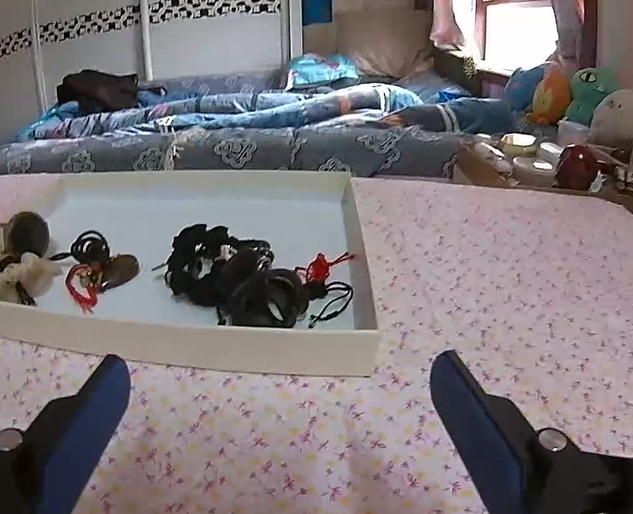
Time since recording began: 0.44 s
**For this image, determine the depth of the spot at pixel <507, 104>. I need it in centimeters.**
100.4 centimeters.

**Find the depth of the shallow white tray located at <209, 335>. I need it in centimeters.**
20.4 centimeters.

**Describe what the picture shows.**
A gripper with two fingers is over a flower-patterned surface where a shallow box holds dark bands and corded items, with a bed and soft toys in the background.

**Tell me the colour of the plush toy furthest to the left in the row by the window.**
It is blue.

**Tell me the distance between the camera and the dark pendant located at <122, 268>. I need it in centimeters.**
28.4 centimeters.

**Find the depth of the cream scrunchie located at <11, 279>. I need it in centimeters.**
22.8 centimeters.

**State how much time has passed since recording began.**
0.44 s have passed since recording began.

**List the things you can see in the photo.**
There is a shallow box of dark hair ties and corded trinkets, a floral cloth, two gripper fingers, a bed with bedding, plush toys and a window.

